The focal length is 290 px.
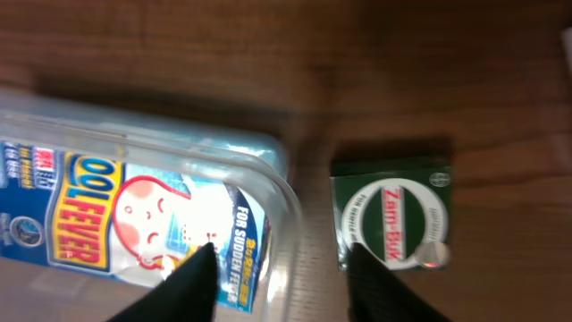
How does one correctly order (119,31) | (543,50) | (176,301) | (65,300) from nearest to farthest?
(176,301) < (543,50) < (119,31) < (65,300)

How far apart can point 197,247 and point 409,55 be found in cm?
16.3

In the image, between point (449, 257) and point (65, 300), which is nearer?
point (449, 257)

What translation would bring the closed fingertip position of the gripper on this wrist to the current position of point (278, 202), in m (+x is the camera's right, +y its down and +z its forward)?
(-0.003, -0.007, 0.092)

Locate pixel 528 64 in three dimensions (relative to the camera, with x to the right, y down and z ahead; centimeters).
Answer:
(13.3, -5.1, 15.5)

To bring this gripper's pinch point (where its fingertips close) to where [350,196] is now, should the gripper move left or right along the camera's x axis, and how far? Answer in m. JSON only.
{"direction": "right", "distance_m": 0.037}

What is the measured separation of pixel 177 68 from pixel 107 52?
46 millimetres

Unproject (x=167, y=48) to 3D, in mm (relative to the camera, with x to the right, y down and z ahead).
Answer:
(-70, -67, 174)

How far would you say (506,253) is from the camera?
7.25 inches

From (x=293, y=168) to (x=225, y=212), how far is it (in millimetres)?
51

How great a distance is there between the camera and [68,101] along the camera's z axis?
18.9 centimetres

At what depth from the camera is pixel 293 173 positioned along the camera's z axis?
18.6 cm

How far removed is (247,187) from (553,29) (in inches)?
7.15

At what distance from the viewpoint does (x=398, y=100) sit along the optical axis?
0.549 ft

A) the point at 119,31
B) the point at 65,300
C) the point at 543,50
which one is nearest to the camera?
the point at 543,50

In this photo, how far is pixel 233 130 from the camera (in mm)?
183

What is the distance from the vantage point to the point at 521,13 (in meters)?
0.15

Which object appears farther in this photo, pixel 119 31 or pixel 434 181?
pixel 119 31

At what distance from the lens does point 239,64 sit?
0.17 metres

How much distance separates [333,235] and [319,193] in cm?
3.2

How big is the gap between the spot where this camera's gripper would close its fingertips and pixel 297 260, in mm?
114

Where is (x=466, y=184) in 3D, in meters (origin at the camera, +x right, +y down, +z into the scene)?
(0.112, 0.015, 0.176)

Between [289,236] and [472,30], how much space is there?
0.531 feet

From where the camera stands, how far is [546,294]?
7.41 inches

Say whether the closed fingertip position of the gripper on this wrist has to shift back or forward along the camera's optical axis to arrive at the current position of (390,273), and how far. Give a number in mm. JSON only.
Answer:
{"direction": "back", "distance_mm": 21}

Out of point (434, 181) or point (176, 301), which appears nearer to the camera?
point (176, 301)

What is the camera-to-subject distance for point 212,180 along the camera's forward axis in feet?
0.52
